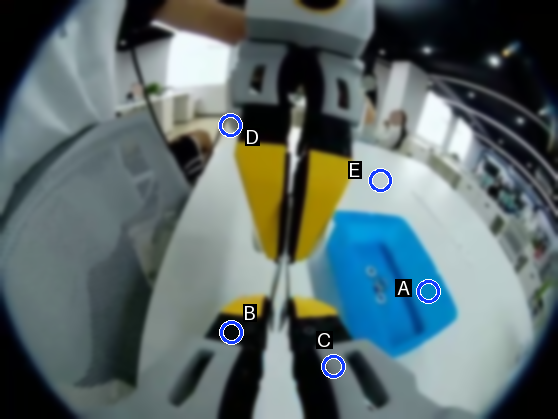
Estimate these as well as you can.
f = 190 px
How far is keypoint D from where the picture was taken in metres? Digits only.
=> 0.08
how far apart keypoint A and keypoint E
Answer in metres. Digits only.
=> 0.37
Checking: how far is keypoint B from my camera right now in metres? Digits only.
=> 0.06
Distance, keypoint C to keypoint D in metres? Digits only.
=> 0.11
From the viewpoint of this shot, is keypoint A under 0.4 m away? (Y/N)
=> Y
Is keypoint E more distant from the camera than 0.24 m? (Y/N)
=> Y
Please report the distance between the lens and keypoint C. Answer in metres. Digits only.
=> 0.04
